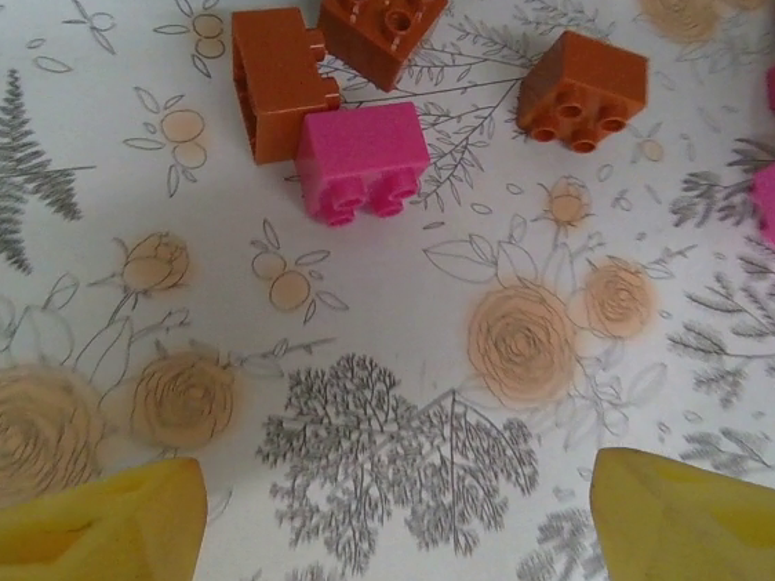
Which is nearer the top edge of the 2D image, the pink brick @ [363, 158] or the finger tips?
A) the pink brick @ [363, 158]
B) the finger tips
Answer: A
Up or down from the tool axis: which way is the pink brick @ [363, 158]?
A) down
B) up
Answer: B
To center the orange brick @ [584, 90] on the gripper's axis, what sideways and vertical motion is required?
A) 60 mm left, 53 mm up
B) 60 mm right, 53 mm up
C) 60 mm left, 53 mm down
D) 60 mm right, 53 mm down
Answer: B
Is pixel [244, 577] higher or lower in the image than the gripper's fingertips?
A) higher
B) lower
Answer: B
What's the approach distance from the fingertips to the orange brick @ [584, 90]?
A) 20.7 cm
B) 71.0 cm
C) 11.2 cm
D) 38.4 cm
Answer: C
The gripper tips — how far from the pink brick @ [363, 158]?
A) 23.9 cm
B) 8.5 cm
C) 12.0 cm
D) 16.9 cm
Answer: B
